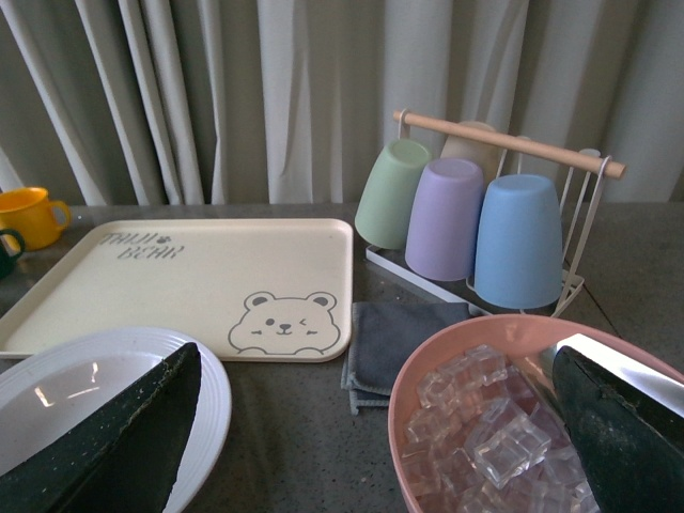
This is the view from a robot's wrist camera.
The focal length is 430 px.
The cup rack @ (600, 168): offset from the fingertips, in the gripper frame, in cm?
21.0 right; 4.1 down; 27.5 forward

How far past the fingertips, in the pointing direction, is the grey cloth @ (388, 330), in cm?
25.7

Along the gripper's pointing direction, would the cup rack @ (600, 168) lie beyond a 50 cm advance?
No.

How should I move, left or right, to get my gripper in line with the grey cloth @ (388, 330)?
right

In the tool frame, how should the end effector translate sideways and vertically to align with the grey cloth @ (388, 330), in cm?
3.7 right; 20.2 down

